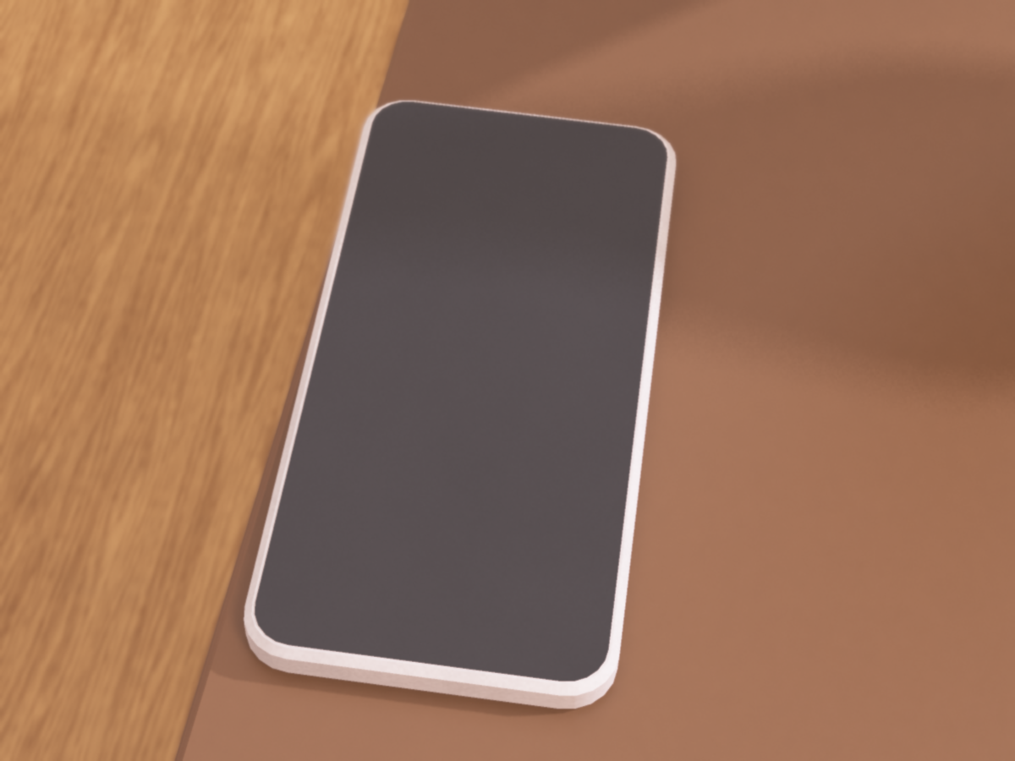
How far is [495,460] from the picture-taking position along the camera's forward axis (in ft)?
1.303

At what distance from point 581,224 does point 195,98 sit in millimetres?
1359

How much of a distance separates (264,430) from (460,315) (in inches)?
44.64

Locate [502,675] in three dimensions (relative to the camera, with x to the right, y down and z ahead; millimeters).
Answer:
(-1, 53, 369)

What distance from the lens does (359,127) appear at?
173.2 centimetres

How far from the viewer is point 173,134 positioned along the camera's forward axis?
172.1 centimetres

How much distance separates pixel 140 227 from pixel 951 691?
1347 mm

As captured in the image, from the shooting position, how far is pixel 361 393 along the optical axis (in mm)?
406

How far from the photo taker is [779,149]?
18.17 inches

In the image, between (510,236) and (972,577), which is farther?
(510,236)

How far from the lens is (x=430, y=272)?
0.426 m

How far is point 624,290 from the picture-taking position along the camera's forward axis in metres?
0.424

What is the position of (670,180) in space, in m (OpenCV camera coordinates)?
(0.036, -0.044, 0.445)

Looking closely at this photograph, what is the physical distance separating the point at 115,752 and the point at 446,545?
104.4 cm

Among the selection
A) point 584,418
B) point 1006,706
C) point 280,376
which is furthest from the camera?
point 280,376

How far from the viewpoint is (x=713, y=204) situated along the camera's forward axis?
0.451 meters

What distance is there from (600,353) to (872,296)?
6.4cm

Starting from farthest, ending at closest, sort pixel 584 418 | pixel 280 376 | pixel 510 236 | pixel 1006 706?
1. pixel 280 376
2. pixel 510 236
3. pixel 584 418
4. pixel 1006 706

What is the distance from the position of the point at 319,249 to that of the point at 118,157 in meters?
0.198

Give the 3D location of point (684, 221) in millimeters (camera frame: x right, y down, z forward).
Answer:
(39, -35, 447)

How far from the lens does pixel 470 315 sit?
419 millimetres

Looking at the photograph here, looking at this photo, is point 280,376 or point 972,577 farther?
point 280,376

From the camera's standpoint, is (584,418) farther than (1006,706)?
Yes
